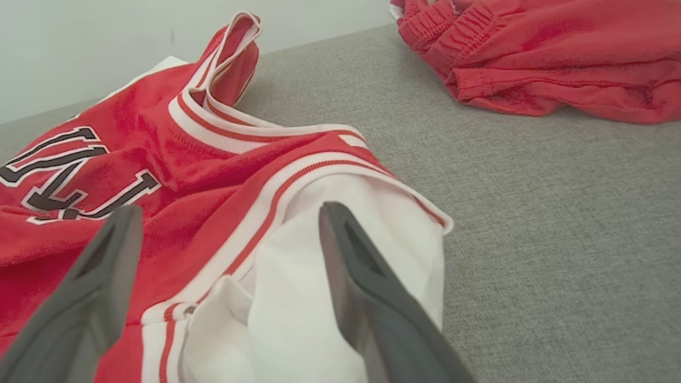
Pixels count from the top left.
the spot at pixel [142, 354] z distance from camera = 15.1 cm
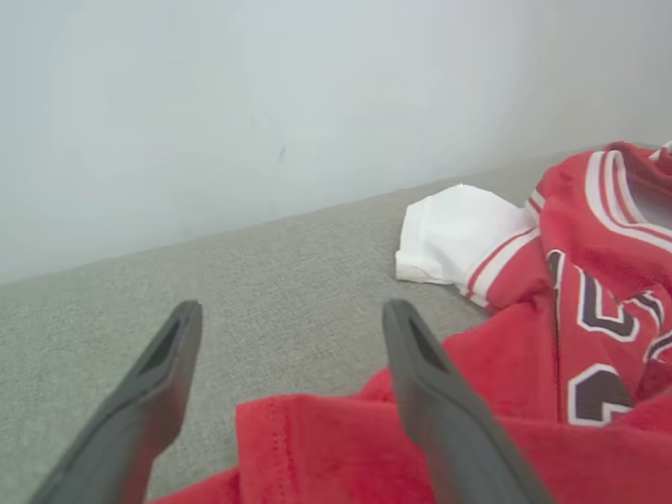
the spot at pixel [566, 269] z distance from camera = 22.5 cm
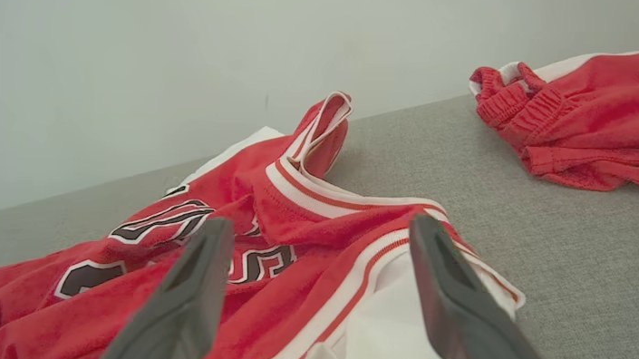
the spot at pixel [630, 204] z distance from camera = 23.5 cm
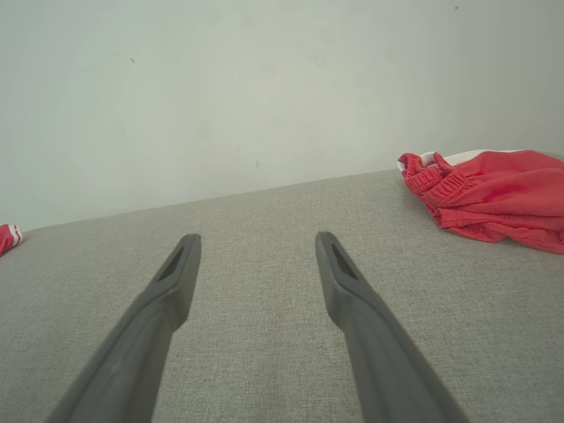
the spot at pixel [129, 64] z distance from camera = 55.4 cm
